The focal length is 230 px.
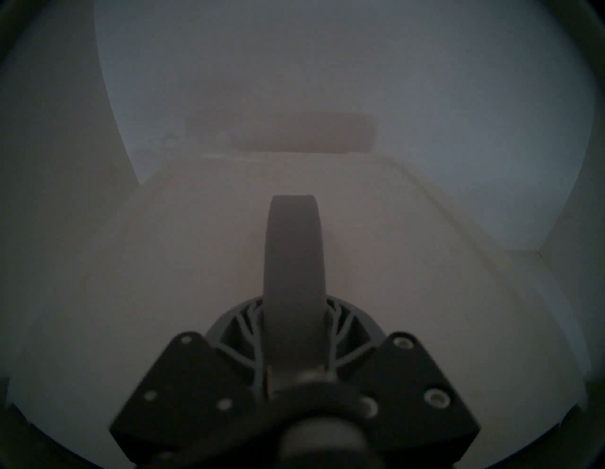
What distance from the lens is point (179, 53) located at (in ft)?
1.028

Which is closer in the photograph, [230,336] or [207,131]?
[230,336]

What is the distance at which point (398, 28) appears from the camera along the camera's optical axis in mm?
266

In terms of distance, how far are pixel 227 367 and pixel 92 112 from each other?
1.657ft

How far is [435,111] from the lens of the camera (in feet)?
1.086

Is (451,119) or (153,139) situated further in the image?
(153,139)

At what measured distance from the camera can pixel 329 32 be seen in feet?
0.930

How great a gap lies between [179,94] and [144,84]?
0.070m

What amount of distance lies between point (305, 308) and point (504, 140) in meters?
0.469

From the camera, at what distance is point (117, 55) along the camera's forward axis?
31.0 centimetres

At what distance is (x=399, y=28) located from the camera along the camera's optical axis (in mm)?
266

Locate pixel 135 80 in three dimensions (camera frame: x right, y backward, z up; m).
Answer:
(-0.288, -0.341, 0.264)

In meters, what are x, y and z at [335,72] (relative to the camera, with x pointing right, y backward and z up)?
(0.054, -0.317, 0.234)

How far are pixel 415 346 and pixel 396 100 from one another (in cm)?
37.0

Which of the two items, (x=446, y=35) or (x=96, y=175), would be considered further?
(x=96, y=175)

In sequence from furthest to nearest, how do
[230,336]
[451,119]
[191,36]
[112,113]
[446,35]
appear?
[112,113] → [451,119] → [191,36] → [446,35] → [230,336]

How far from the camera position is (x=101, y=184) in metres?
0.379

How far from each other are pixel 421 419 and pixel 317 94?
390 millimetres

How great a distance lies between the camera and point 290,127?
37.7cm

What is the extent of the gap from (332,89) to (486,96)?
24.9cm

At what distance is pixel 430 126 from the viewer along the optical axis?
34.7 centimetres

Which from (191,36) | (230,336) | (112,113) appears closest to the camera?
(230,336)

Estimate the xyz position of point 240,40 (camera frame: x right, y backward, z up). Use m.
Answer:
(-0.086, -0.299, 0.280)
